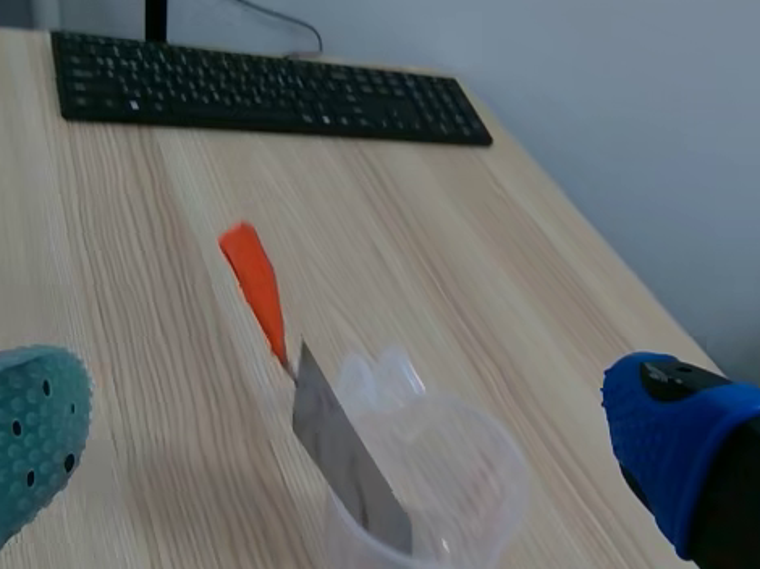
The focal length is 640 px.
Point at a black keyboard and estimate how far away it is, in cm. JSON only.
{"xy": [114, 80], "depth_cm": 52.2}
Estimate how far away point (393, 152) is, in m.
0.615
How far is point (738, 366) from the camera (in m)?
0.938
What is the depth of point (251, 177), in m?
0.519
